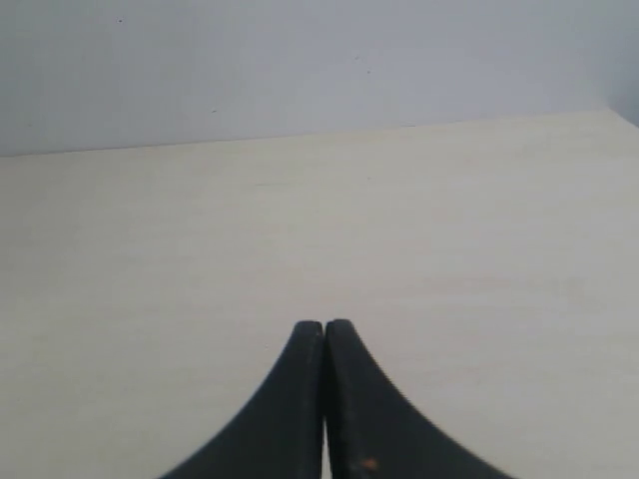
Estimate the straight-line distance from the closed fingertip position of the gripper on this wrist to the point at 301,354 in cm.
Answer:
2.4

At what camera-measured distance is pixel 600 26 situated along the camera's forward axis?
600 mm

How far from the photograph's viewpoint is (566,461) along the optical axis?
0.277m

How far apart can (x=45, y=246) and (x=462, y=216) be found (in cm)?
40.8

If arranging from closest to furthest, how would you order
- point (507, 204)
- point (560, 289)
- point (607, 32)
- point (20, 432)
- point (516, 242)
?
point (20, 432)
point (560, 289)
point (516, 242)
point (507, 204)
point (607, 32)

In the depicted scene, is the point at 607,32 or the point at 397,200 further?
the point at 607,32

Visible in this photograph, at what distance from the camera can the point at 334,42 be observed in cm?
60.4

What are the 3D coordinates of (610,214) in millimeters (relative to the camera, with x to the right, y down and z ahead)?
(280, -5, 475)

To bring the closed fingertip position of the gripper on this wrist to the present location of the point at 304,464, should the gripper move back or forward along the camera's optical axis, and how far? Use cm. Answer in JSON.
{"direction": "back", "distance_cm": 5.7}

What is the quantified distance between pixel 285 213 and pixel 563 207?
0.910 feet

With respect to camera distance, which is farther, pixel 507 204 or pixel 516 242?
pixel 507 204

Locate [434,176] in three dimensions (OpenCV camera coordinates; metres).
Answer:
(0.132, -0.049, 0.557)

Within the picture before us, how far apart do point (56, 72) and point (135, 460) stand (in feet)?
1.646

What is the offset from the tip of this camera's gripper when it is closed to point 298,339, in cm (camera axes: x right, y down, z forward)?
(-0.6, -0.8, -1.6)

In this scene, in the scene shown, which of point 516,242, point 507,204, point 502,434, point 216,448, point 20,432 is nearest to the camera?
point 216,448

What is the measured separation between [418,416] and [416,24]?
1.933 feet

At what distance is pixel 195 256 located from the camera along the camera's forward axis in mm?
457

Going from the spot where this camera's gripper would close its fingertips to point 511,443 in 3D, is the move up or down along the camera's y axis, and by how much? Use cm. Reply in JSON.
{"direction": "down", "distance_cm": 9.6}

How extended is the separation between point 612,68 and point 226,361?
23.52 inches

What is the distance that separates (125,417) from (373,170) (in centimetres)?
36.9

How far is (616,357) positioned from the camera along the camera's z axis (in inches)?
13.17

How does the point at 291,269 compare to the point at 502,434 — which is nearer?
the point at 502,434

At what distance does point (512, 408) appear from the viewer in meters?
0.307

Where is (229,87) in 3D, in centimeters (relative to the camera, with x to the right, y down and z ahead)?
(-11.3, -16.9, 63.1)

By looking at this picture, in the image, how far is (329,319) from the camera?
38.1cm

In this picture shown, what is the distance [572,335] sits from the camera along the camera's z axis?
0.353 metres

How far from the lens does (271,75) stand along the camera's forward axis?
62.3cm
